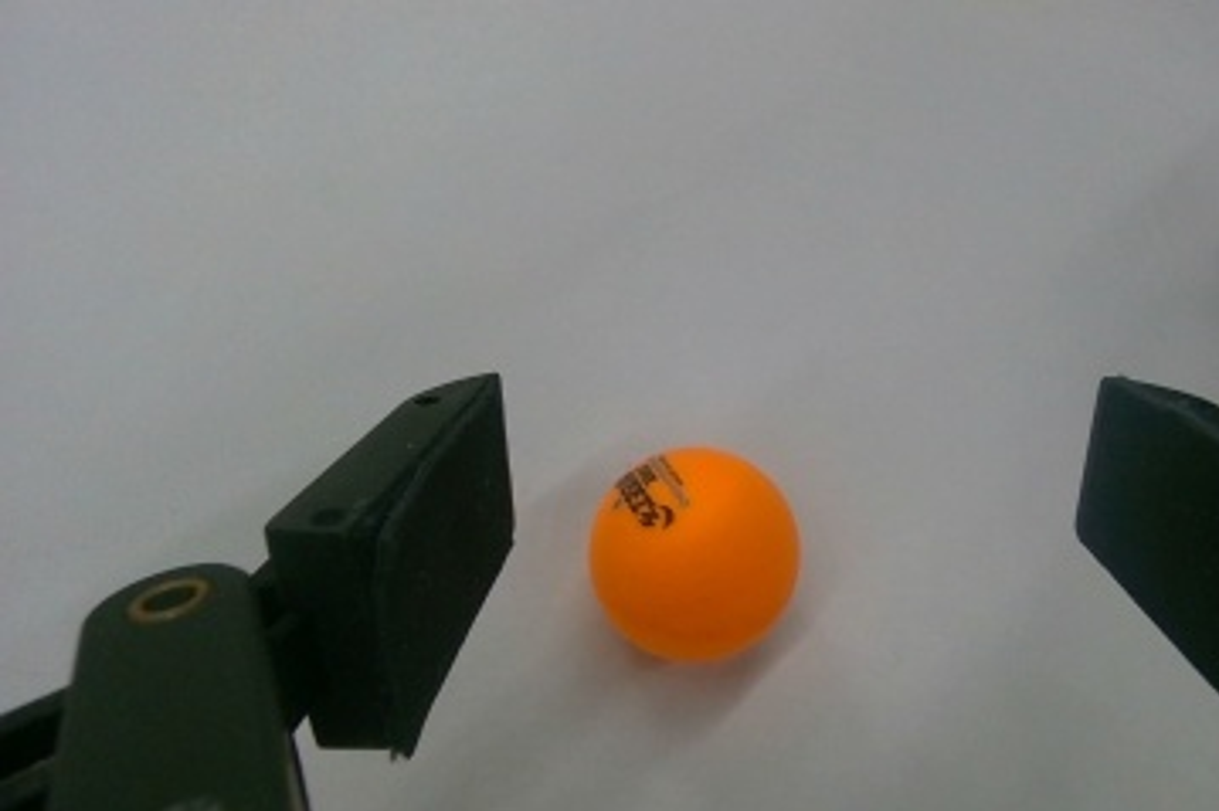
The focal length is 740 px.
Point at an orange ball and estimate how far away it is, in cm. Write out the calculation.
Location: (690, 551)
Edges: (694, 449), (694, 663)
Span in the image = 663 - 449 = 214 px
True span ≈ 3.9 cm
Distance = focal length × true span / span in the image = 740 × 3.9 / 214 = 13.5 cm
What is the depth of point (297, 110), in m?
0.220
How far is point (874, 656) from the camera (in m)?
0.158
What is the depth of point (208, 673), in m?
0.055
